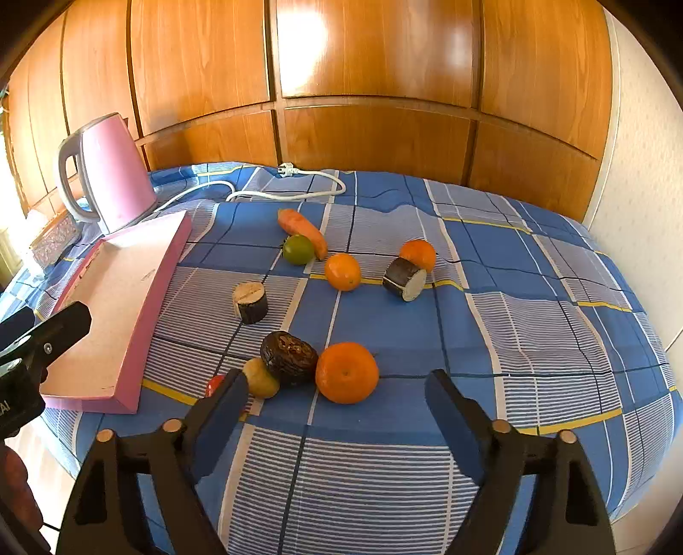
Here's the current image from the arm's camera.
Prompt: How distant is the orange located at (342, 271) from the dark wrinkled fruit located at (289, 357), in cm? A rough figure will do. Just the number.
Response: 11

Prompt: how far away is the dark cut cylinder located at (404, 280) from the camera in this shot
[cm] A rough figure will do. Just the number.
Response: 22

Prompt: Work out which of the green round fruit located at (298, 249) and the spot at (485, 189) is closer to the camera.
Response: green round fruit located at (298, 249)

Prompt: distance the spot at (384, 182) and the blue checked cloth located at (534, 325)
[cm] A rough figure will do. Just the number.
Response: 34

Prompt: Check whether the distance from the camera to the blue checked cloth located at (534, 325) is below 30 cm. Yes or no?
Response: Yes.

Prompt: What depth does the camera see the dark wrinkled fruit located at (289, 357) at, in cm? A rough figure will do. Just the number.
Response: 16

